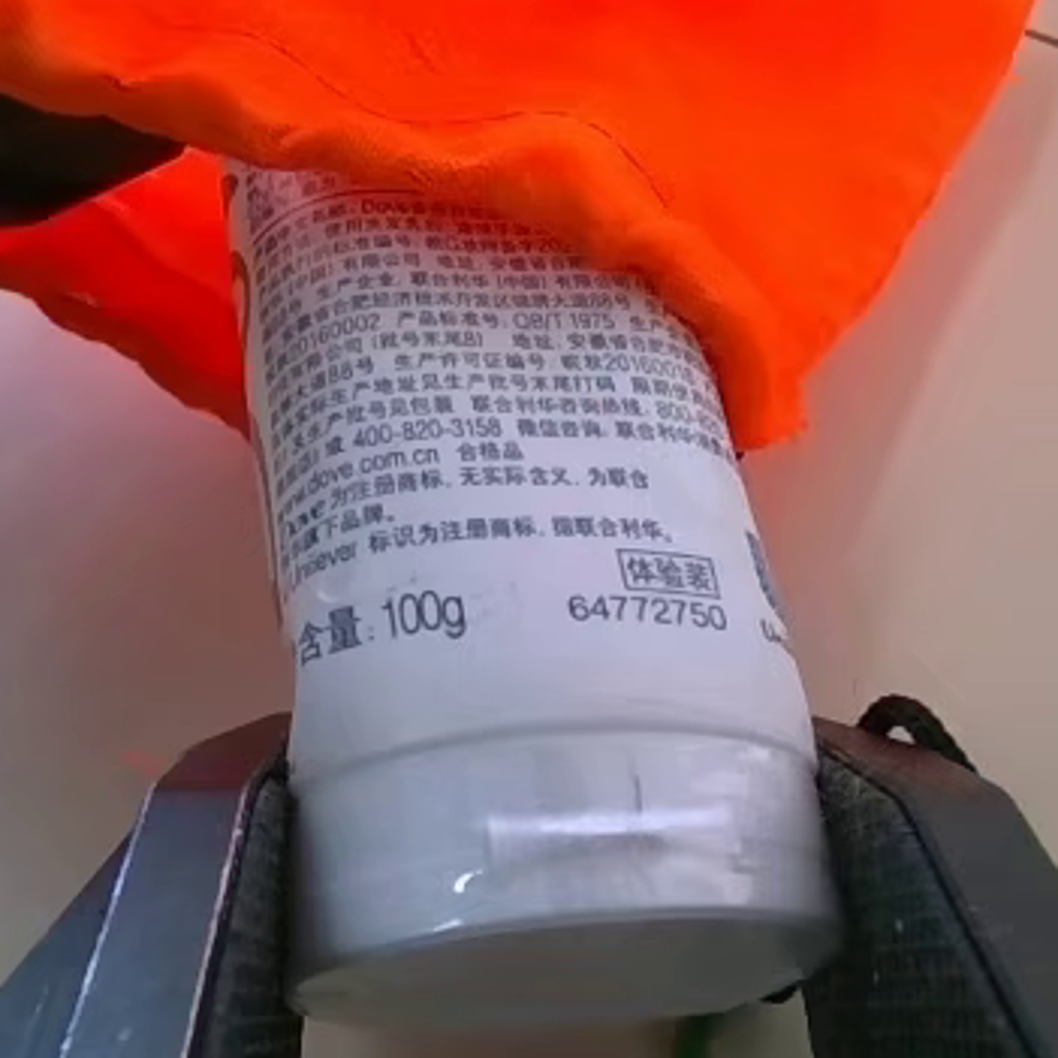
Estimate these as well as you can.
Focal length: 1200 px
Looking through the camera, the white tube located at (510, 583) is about 3 in away.
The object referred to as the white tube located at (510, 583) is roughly 2 in long.
